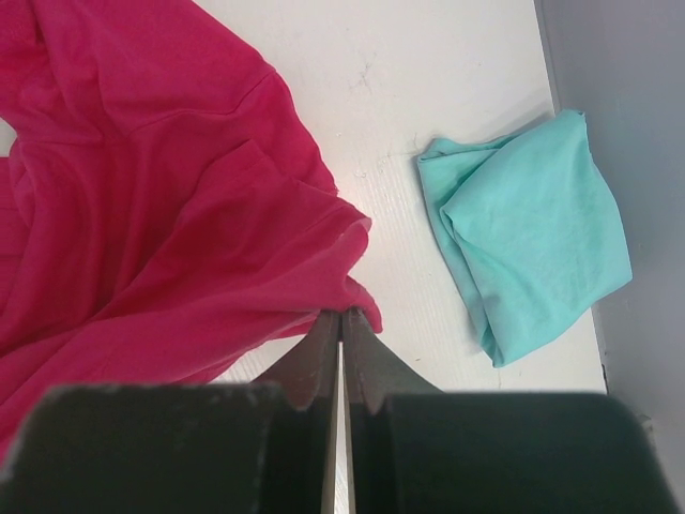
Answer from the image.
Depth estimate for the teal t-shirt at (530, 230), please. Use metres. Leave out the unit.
0.381
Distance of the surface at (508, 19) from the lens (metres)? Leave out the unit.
0.398
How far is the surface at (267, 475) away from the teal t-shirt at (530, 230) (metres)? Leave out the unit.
0.393
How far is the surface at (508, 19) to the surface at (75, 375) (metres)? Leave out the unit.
0.463
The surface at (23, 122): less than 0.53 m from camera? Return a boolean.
True
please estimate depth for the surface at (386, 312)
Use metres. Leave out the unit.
0.390
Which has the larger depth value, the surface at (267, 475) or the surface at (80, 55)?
surface at (80, 55)
